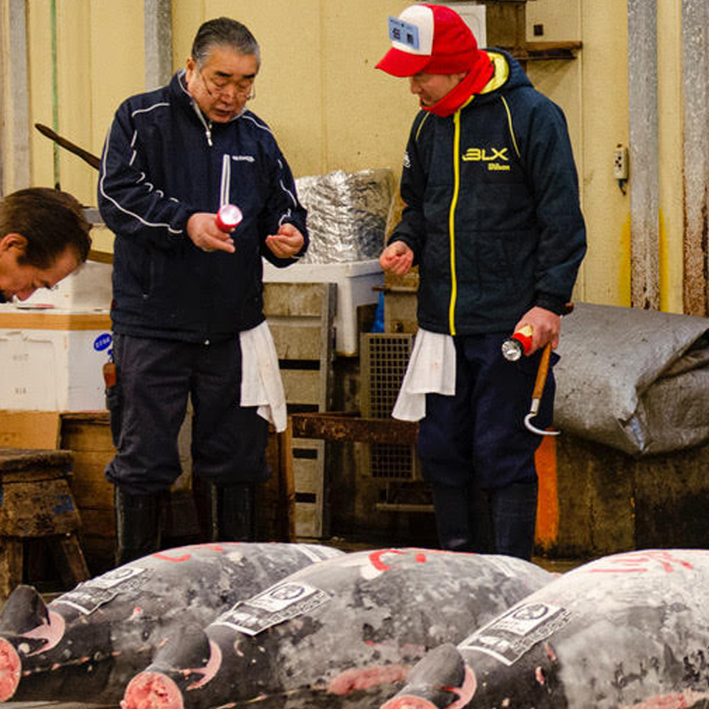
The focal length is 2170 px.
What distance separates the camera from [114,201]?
21.0 ft

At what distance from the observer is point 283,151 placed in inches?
376

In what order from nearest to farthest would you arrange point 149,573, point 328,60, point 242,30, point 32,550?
1. point 149,573
2. point 242,30
3. point 32,550
4. point 328,60

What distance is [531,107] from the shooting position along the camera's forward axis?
243 inches

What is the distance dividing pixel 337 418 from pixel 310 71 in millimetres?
1875

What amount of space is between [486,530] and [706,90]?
9.25ft

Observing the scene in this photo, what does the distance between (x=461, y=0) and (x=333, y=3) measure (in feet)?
4.40

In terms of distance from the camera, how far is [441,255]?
6.21 m

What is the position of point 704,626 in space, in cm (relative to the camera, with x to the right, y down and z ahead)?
(72, 56, 446)

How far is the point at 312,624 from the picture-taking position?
15.3 feet

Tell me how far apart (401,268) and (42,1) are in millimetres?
4271

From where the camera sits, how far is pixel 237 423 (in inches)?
257

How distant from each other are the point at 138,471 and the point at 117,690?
1.49 m

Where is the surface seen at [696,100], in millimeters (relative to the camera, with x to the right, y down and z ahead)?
(1330, -986, 8430)

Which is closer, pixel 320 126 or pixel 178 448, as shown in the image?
pixel 178 448

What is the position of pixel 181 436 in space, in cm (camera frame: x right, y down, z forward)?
(-63, 30, 789)

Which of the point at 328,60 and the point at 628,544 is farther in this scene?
the point at 328,60

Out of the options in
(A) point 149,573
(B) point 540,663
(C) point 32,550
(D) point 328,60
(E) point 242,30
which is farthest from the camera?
(D) point 328,60

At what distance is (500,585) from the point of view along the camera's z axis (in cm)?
487

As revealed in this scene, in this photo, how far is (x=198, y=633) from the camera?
14.9 ft

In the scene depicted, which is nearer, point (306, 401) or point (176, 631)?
point (176, 631)

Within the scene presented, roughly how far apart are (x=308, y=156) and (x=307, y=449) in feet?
4.68

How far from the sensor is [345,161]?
9366 millimetres
